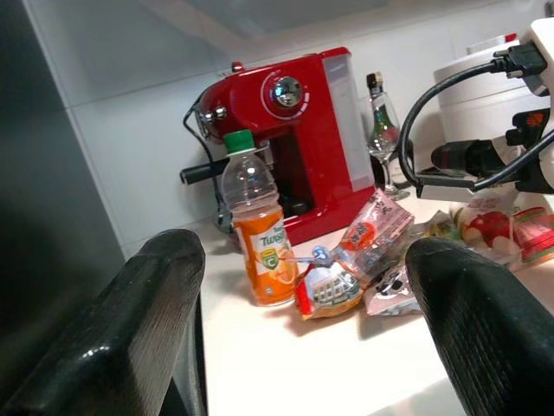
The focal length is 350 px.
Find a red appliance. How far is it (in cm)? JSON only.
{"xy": [297, 104], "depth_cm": 52.5}
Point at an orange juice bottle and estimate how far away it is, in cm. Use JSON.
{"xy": [251, 195], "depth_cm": 35.3}
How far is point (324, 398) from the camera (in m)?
0.228
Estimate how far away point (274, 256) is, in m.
0.361
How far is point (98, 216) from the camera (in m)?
0.615
